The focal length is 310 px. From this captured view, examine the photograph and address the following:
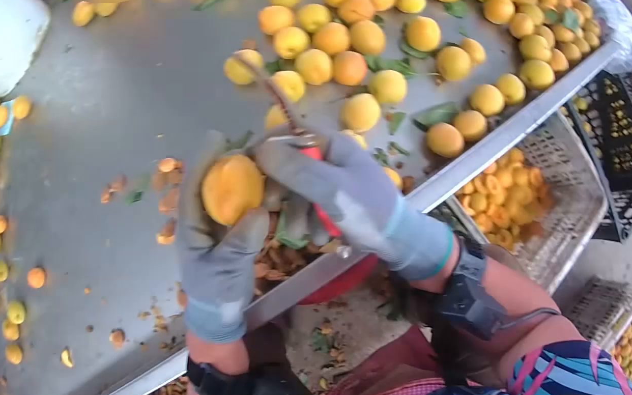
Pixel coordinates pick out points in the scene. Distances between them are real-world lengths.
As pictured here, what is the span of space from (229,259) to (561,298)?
0.963 m

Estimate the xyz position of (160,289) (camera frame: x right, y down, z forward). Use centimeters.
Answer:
(-20.5, 11.6, 36.0)

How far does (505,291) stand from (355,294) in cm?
53.6

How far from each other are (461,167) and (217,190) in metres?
0.260

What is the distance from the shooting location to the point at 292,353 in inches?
28.39

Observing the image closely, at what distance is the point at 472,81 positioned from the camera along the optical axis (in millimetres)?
396

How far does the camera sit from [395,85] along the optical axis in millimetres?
353

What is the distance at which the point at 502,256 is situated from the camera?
0.337 metres

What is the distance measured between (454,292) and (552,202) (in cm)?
71.9

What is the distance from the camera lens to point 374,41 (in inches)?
14.34

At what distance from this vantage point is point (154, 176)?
374mm

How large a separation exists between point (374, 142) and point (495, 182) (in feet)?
1.391

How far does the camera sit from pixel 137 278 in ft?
1.195

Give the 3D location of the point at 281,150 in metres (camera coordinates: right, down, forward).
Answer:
(-0.022, -0.030, 0.200)

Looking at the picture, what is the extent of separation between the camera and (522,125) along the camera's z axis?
0.324 meters

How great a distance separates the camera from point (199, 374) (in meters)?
0.232

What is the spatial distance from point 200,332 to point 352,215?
0.523 ft

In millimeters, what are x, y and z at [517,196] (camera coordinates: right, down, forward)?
(476, -12, 632)
